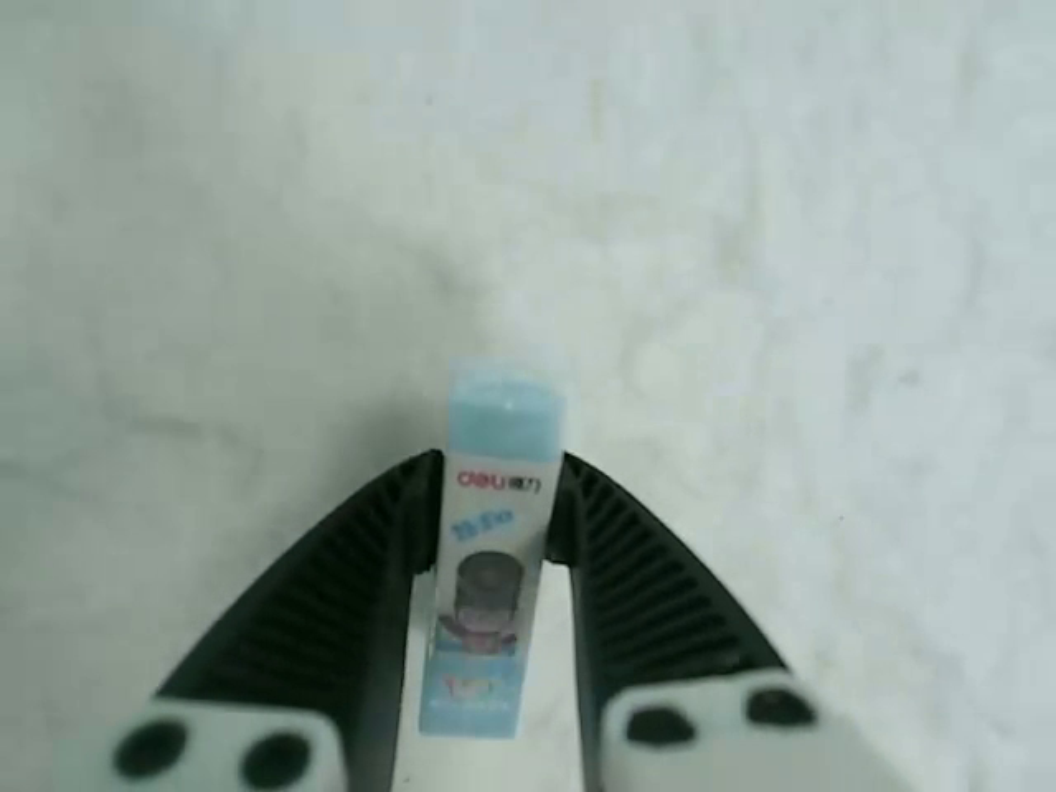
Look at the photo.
[request] The light-blue eraser: how long, in inches?
[reply] roughly 2.5 inches
[request] For a two-finger grasp, how wide is the light-blue eraser, in inches?
[reply] roughly 0.7 inches
